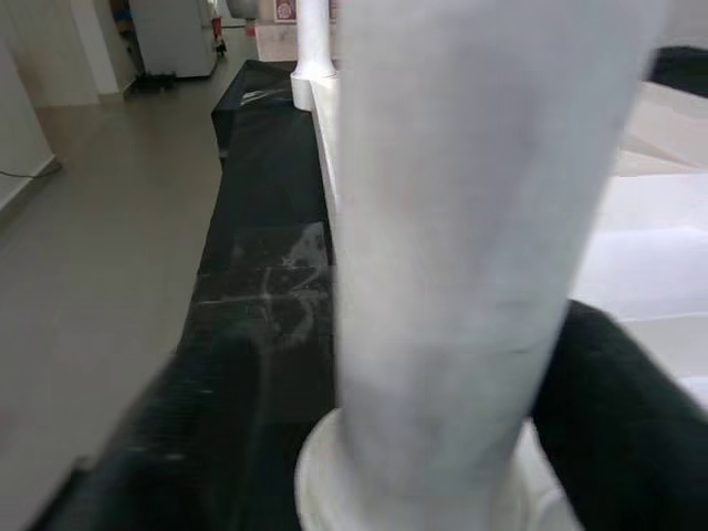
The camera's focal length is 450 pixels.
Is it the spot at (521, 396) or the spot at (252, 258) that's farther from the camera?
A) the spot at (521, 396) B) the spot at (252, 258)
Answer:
B
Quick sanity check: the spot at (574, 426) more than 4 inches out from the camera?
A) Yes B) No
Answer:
B
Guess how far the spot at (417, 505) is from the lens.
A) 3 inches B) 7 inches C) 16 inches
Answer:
A
